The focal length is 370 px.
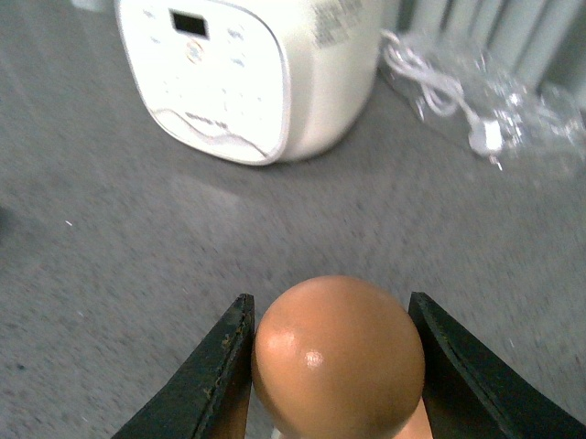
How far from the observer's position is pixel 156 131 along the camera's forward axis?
39.8 cm

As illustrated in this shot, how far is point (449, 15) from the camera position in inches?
17.25

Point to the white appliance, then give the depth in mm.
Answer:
(246, 72), 259 mm

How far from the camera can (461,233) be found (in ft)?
0.996

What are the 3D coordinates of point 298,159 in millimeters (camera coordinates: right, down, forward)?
(5, -61, 343)

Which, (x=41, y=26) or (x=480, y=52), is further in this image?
(x=41, y=26)

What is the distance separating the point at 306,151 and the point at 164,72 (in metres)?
0.134

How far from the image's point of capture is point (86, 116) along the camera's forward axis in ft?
1.374

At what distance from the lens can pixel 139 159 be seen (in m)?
0.366

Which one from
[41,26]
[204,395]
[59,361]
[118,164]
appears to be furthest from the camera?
[41,26]

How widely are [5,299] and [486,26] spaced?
55.8cm

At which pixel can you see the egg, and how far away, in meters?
(339, 362), 0.075 meters

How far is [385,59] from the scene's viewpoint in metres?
0.455

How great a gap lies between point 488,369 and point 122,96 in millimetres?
490

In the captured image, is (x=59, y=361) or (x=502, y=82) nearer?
(x=59, y=361)

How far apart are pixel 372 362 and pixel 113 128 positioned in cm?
41.5

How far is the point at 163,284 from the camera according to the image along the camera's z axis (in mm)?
270

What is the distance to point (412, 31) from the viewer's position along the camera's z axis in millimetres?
444

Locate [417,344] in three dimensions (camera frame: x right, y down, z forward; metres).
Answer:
(0.028, 0.027, 0.082)
